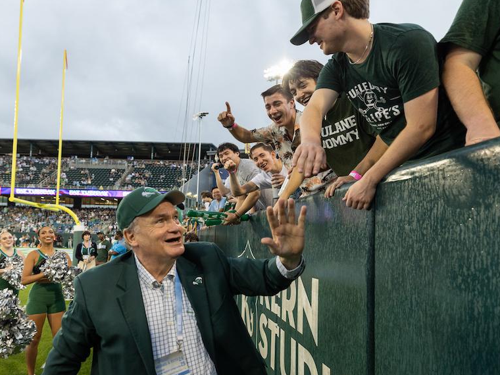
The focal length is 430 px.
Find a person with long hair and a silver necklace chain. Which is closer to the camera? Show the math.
Person with long hair: pixel (41, 299), depth ≈ 355.2 cm
Silver necklace chain: pixel (365, 48), depth ≈ 146.2 cm
Compare the depths: 146.2 < 355.2
Closer to the camera: silver necklace chain
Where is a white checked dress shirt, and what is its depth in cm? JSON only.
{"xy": [164, 343], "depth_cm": 150.3}
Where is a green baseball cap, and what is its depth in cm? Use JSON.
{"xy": [143, 203], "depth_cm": 160.3}
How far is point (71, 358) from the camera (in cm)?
148.3
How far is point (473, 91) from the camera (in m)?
1.174
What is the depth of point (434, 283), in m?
1.037
